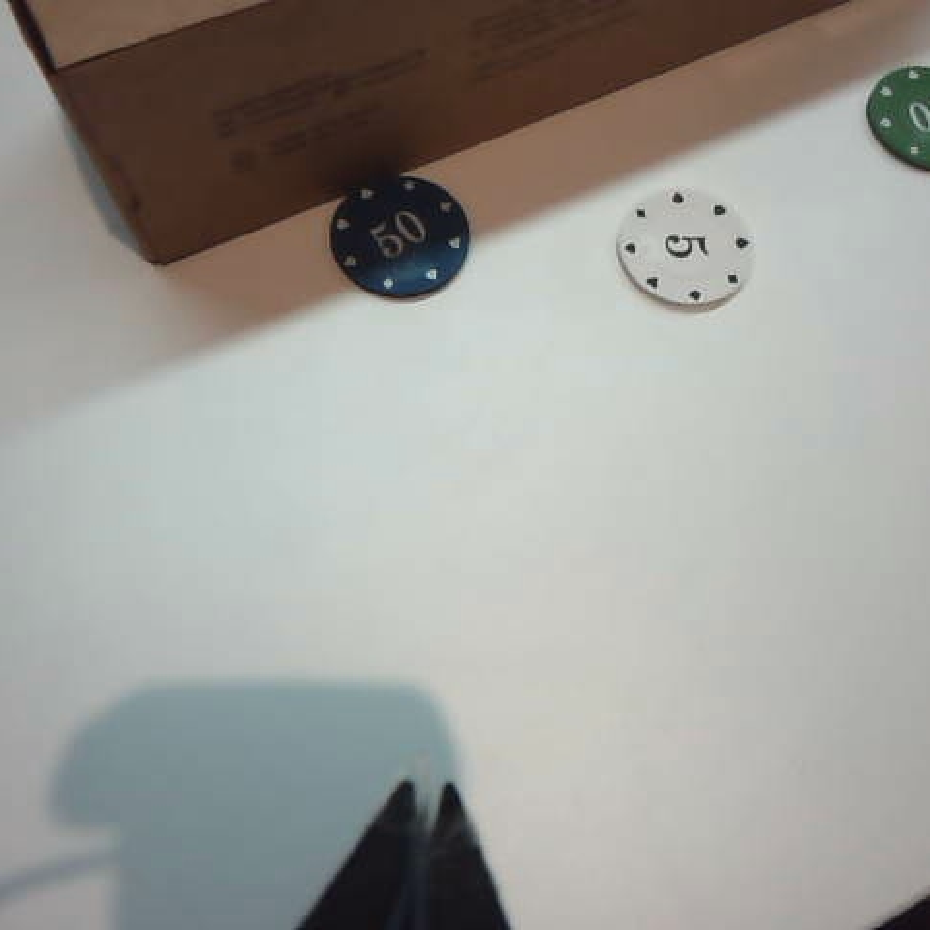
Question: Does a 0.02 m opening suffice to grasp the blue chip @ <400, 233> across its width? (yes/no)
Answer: No

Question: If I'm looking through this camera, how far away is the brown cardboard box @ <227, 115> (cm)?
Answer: 20.3 cm

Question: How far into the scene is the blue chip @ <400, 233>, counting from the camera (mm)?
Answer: 243 mm

